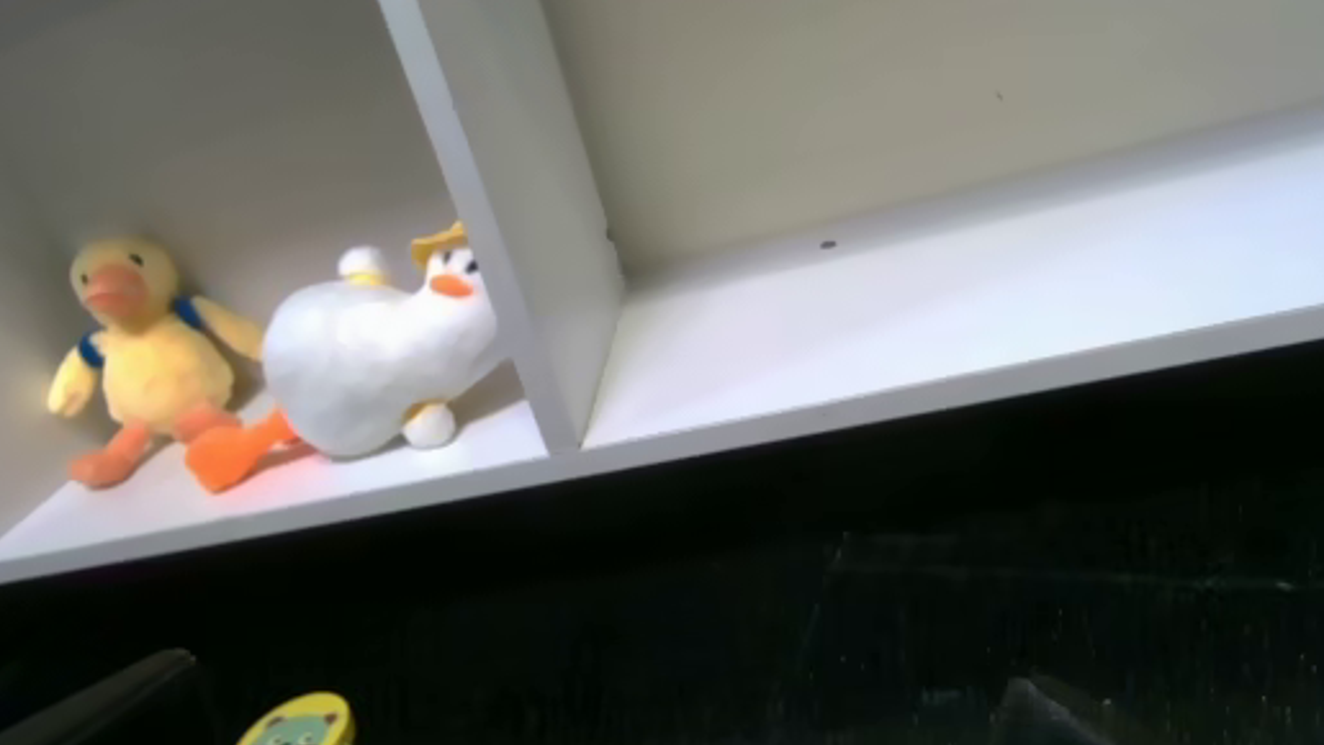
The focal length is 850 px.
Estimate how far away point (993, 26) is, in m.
0.417
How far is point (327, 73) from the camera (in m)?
0.425
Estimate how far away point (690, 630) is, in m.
0.344
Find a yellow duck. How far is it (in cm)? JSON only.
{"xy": [168, 378], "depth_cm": 44.5}
